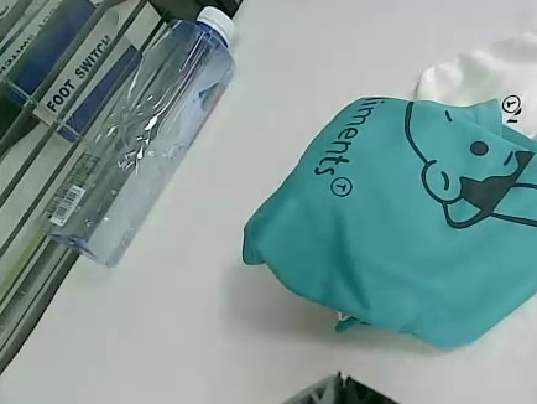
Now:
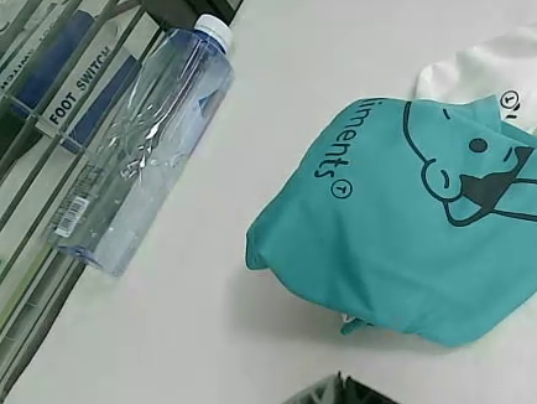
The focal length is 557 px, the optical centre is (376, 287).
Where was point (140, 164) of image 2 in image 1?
[138, 155]
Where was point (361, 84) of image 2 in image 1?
[362, 84]
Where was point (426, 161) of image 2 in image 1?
[426, 162]
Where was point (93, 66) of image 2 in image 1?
[93, 54]
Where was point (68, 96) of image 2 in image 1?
[67, 83]
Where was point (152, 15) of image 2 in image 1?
[155, 5]
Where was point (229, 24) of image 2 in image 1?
[232, 17]
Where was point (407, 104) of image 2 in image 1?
[409, 104]
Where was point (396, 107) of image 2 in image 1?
[398, 107]
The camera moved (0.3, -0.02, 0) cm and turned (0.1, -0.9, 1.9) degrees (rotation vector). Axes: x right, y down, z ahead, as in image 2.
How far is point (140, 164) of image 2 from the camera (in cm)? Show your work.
Match in image 1: (138, 155)
Lens distortion: small
Without the rotation = (138, 155) rotated by (-0.1, 0.9, -1.9) degrees = (144, 165)
Shift in x = 144 − 140 = 4 px, too small to triangulate
Depth ≈ 46.1 cm
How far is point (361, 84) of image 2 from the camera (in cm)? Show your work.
Match in image 1: (362, 84)
Lens distortion: small
Without the rotation = (362, 84) rotated by (-0.1, 0.9, -1.9) degrees = (364, 86)
Shift in x = 364 − 361 = 3 px, too small to triangulate
Depth ≈ 43.5 cm
